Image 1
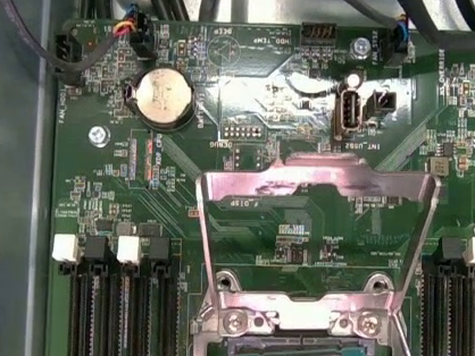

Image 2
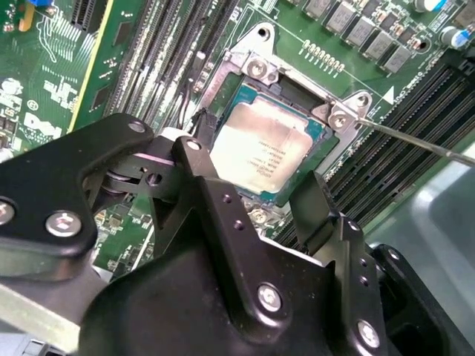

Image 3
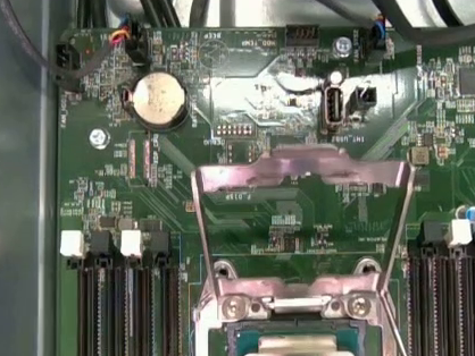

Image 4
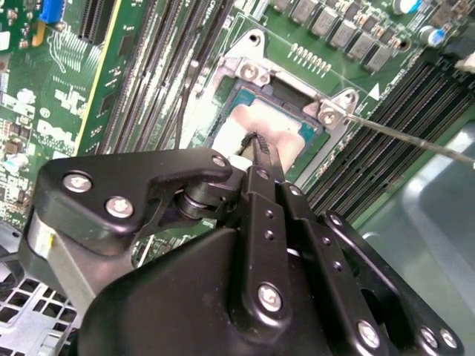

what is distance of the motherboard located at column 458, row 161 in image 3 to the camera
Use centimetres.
Relative to the camera, the motherboard located at column 458, row 161 in image 3 sits at a depth of 17.2 centimetres.

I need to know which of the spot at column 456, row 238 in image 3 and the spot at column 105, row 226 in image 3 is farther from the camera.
Of the two, the spot at column 456, row 238 in image 3 and the spot at column 105, row 226 in image 3, the farther is the spot at column 105, row 226 in image 3.

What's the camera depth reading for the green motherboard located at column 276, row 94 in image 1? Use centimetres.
The camera sees the green motherboard located at column 276, row 94 in image 1 at a depth of 16.9 centimetres.

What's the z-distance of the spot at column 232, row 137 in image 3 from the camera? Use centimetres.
Relative to the camera, the spot at column 232, row 137 in image 3 sits at a depth of 17.8 centimetres.

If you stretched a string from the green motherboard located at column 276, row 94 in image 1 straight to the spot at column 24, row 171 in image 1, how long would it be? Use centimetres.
The spot at column 24, row 171 in image 1 lies at a distance from the green motherboard located at column 276, row 94 in image 1 of about 9.1 centimetres.

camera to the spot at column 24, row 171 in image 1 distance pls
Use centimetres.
The distance between the lens and the spot at column 24, row 171 in image 1 is 15.7 centimetres.

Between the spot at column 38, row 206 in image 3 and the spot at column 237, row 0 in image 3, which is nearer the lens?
Between the spot at column 237, row 0 in image 3 and the spot at column 38, row 206 in image 3, the one more in the foreground is the spot at column 38, row 206 in image 3.

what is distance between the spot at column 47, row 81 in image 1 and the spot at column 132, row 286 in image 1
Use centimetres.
Measured point to point, the spot at column 47, row 81 in image 1 and the spot at column 132, row 286 in image 1 are 8.0 centimetres apart.

